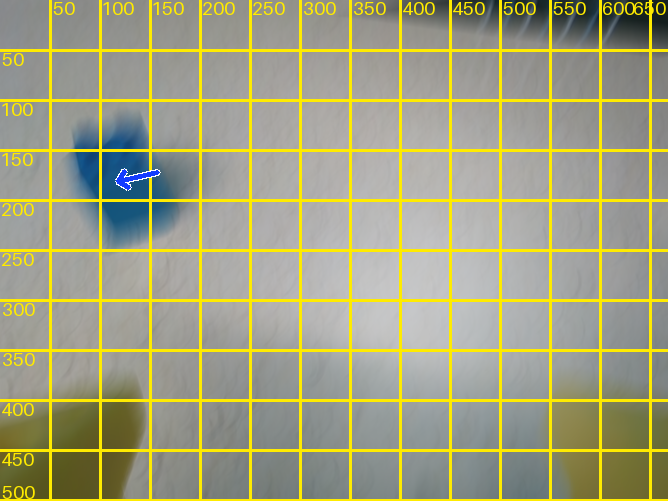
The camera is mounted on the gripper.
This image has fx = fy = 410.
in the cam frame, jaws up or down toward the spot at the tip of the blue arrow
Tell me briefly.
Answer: Needs to go up.
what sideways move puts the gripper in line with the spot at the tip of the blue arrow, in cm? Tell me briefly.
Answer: 10 centimeters to the left, more or less.
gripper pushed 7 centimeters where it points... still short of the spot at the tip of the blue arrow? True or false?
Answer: true
